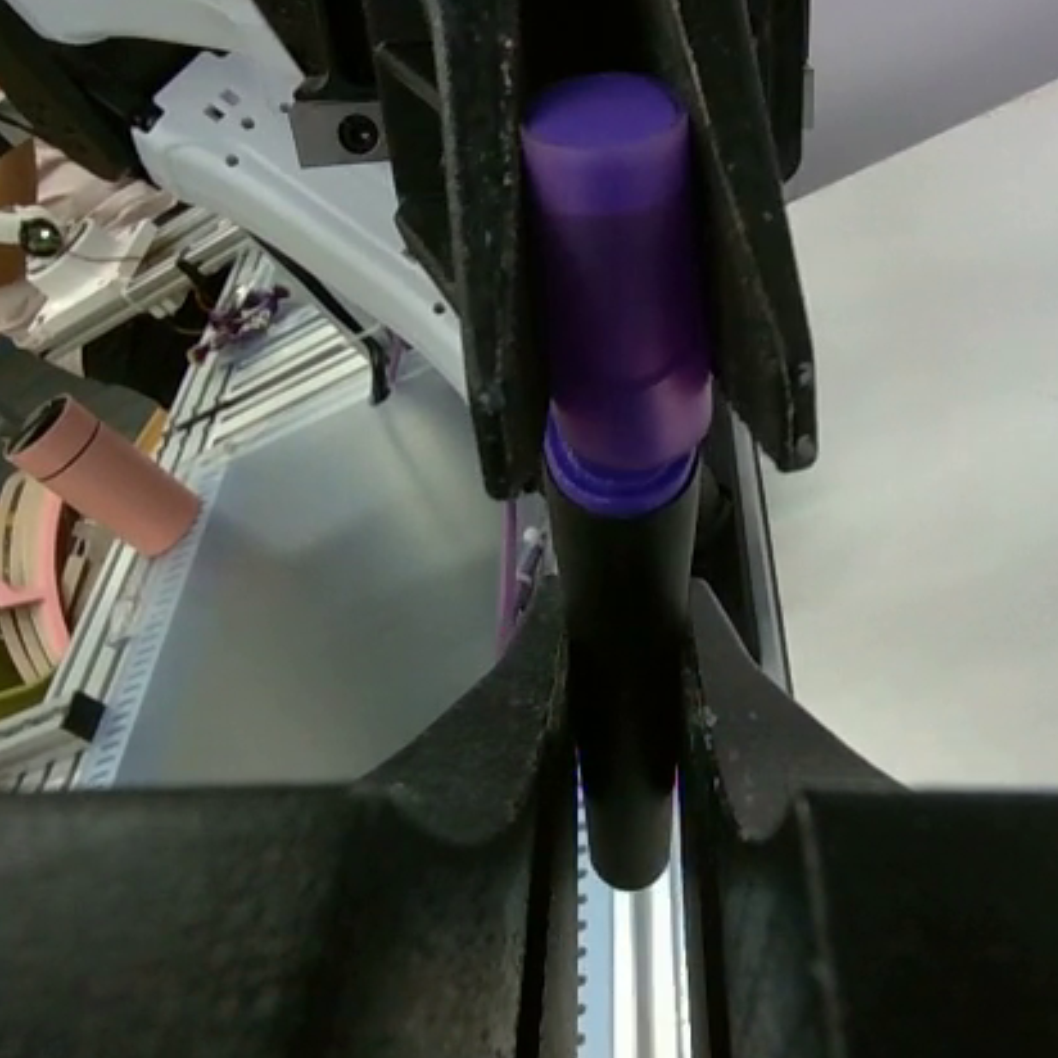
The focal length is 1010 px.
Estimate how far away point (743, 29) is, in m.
0.088
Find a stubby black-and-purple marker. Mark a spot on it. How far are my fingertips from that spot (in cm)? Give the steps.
Where the fingertips would meet: pixel (631, 605), depth ≈ 14.9 cm
Stubby black-and-purple marker: pixel (607, 139), depth ≈ 7.9 cm
Ahead = object depth - fingertip depth = 7.9 - 14.9 = -7.0 cm
Right of the fingertips ≈ -0.1 cm
Down from the fingertips ≈ -4.7 cm
Distance = √(ahead² + right² + down²) = √((-7.0)² + (-0.1)² + (-4.7)²) = 8.4 cm
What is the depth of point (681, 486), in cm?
10.3
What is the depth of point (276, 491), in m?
0.796
